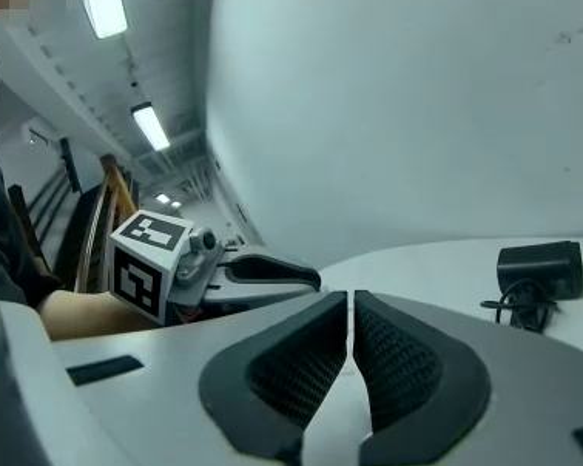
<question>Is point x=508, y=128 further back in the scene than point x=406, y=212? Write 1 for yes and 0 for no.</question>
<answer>0</answer>
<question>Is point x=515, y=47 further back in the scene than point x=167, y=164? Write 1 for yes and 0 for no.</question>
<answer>0</answer>
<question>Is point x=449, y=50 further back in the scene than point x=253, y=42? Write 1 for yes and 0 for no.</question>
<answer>0</answer>
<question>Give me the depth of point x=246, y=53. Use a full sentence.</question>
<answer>Point x=246, y=53 appears at a camera distance of 879 mm.</answer>
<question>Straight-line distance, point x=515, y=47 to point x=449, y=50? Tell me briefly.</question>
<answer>Straight-line distance, point x=515, y=47 to point x=449, y=50: 113 mm.</answer>
